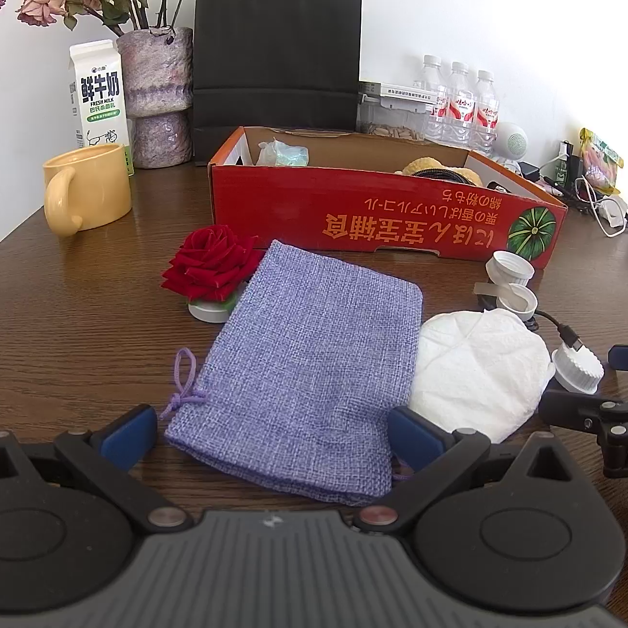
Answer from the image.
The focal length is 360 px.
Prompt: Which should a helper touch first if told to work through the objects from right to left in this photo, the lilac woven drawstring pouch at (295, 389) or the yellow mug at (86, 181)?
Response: The lilac woven drawstring pouch

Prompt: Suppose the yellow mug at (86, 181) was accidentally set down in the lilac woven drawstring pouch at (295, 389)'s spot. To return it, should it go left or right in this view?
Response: Left

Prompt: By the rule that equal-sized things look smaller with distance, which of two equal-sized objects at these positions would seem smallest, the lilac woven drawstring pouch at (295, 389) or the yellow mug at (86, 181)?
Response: The yellow mug

